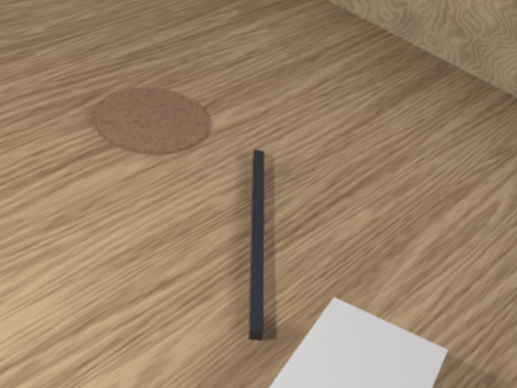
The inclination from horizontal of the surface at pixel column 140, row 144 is 2°.
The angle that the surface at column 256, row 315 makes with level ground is 0°.
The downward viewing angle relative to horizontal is 38°.
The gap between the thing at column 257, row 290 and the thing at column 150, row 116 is 0.048 metres.
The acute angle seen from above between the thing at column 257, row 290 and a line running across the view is 90°.
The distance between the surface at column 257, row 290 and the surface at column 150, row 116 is 0.230 metres.
